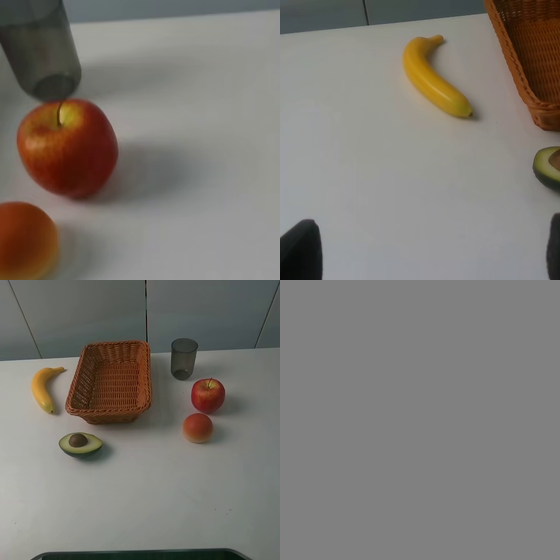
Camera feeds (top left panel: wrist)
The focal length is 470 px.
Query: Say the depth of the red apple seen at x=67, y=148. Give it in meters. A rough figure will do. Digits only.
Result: 0.39
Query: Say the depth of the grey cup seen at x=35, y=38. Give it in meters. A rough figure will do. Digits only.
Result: 0.46
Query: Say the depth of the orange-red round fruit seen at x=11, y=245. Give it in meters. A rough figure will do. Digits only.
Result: 0.35
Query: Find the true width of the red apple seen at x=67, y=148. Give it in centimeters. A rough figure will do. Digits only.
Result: 8
